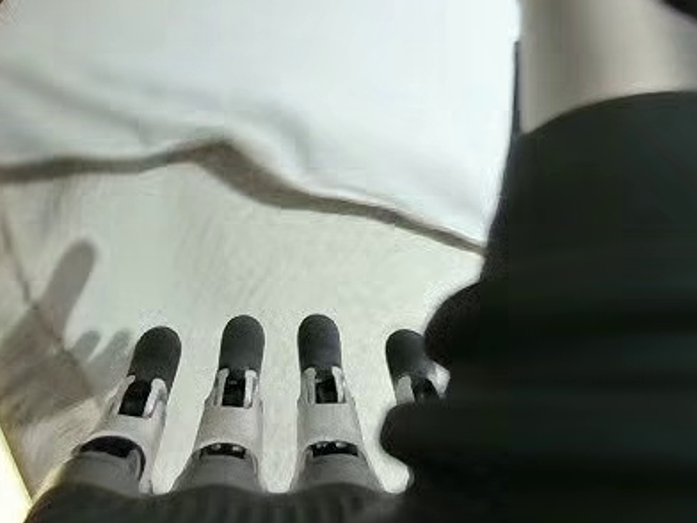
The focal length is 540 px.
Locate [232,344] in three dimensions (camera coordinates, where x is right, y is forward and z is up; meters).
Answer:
(-0.032, 0.149, -0.022)

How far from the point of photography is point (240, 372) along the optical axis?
140mm

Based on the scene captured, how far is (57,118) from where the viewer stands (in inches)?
11.46

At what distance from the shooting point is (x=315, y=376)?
0.146 meters

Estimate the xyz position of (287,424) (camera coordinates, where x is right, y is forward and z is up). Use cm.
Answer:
(-3.9, 34.8, -9.9)

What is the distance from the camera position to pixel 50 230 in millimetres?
311

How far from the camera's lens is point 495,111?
1.376 ft

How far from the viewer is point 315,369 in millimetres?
149

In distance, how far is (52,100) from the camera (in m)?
0.289

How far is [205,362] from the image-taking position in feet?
1.116

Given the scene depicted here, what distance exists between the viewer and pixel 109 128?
29.6 centimetres
